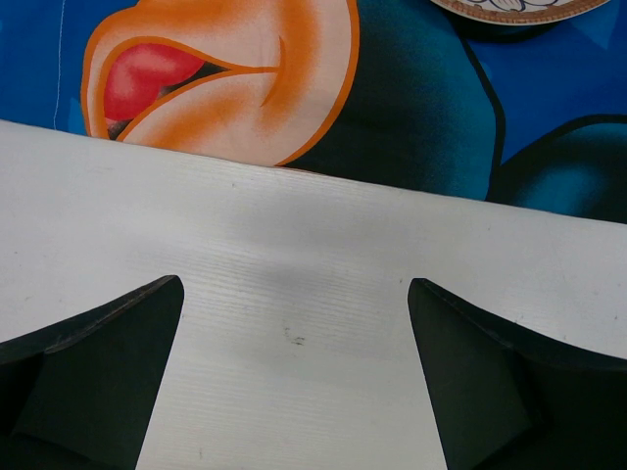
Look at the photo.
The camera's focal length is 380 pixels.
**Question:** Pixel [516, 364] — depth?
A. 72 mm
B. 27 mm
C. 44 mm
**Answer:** A

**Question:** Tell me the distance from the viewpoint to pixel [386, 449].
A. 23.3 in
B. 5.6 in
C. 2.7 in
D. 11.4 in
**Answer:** D

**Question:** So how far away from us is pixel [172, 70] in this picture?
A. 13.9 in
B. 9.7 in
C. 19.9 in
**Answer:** B

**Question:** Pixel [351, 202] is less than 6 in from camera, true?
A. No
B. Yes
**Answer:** A

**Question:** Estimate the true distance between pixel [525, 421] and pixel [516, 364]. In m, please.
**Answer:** 0.010 m

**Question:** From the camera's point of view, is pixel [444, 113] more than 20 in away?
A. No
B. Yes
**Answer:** A

